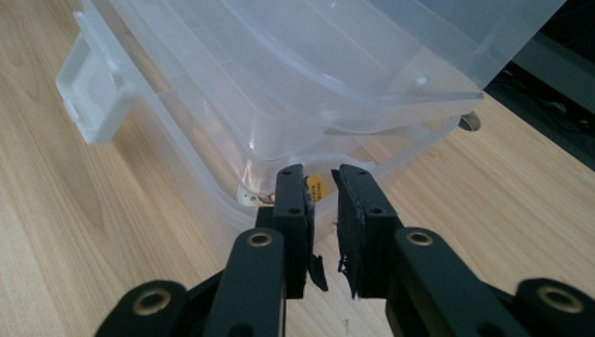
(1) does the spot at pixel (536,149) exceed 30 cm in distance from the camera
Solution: Yes
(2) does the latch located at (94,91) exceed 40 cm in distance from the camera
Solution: No
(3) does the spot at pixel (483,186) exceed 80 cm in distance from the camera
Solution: No
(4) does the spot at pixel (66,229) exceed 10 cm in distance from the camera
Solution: Yes
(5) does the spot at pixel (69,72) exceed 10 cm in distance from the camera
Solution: Yes
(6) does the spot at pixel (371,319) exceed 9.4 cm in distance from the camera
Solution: Yes
